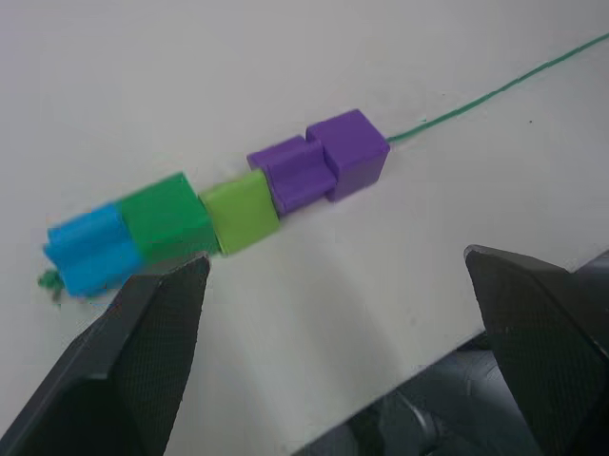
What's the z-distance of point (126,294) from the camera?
About 0.071 m from the camera.

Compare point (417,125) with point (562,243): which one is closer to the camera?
Point (562,243).

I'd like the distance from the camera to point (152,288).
Close to 0.071 m.

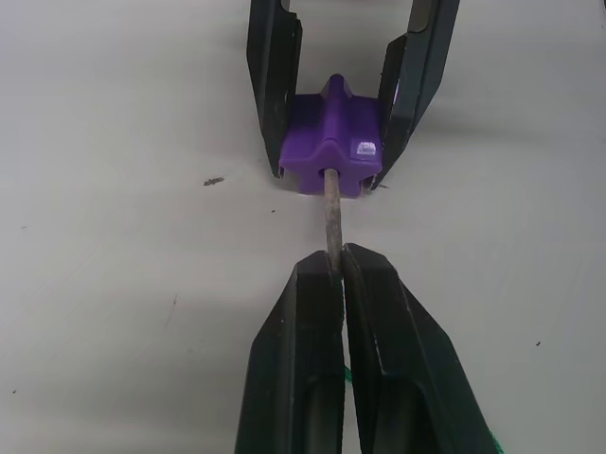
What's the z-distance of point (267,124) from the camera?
About 0.114 m from the camera.

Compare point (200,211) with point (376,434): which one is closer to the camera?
Point (376,434).

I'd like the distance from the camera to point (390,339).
Close to 0.063 m.

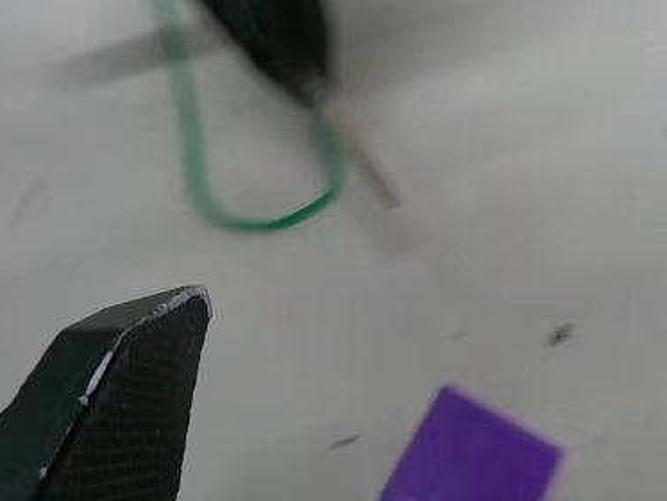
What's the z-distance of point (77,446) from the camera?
About 0.064 m from the camera.

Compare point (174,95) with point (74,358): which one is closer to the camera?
Point (74,358).

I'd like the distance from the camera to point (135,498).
Close to 0.077 m.

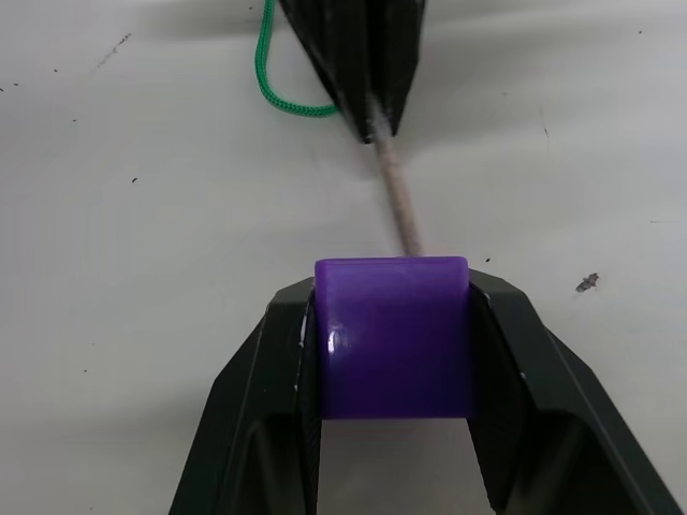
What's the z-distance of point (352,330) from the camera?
About 0.077 m from the camera.

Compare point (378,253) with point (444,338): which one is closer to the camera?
Point (444,338).

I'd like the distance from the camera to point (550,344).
Close to 0.064 m.

